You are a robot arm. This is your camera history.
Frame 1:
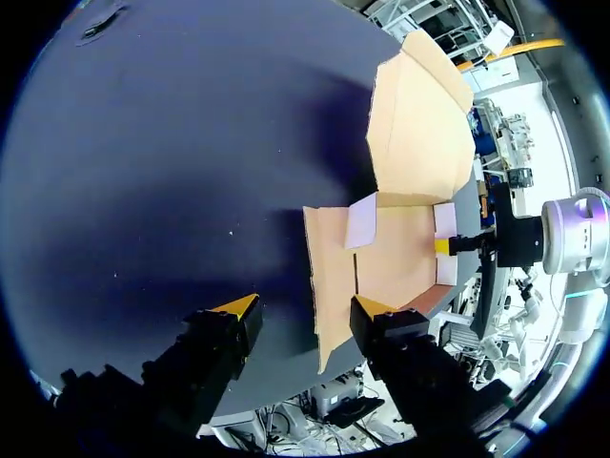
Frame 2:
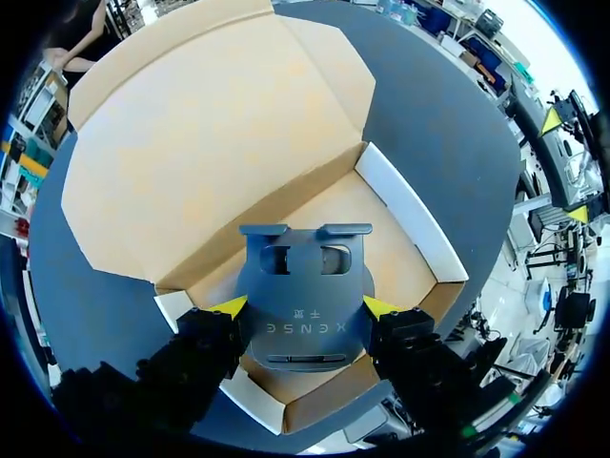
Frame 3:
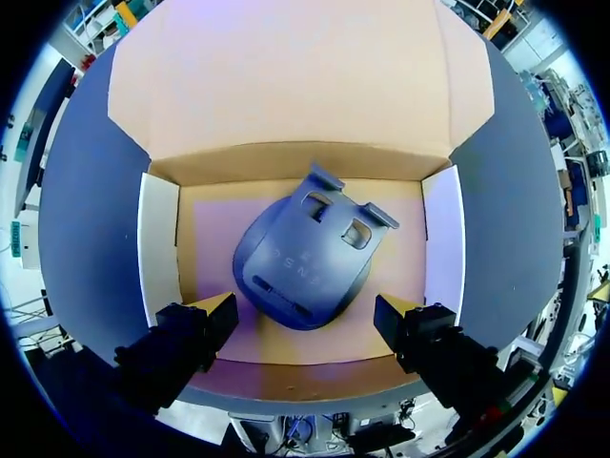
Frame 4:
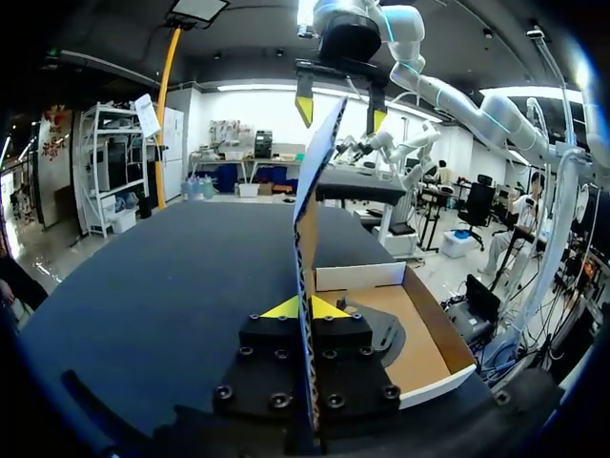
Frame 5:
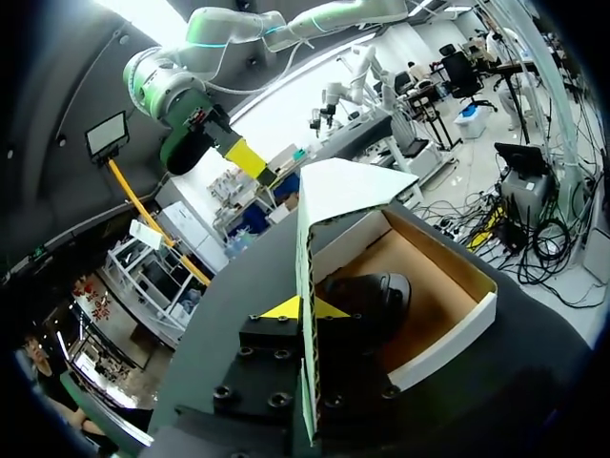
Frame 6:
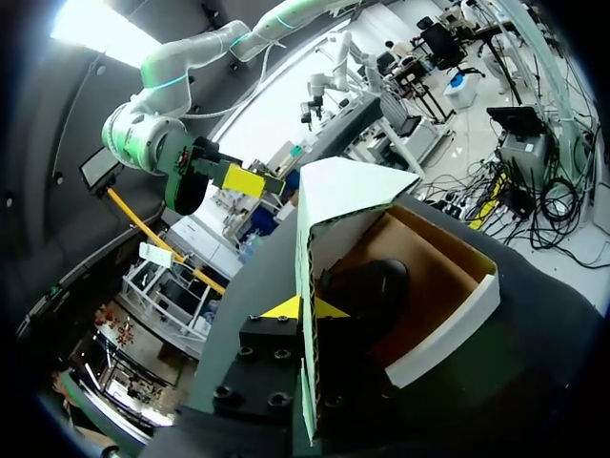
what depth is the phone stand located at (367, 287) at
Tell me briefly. That's 18.8cm.
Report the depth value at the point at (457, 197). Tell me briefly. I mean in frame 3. Somewhere near 9.2cm.
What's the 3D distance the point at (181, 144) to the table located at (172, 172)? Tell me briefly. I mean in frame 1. 2.3cm
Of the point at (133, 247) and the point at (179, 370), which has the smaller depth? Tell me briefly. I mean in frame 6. Should be the point at (179, 370).
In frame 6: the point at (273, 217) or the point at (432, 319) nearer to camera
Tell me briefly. That would be the point at (432, 319).
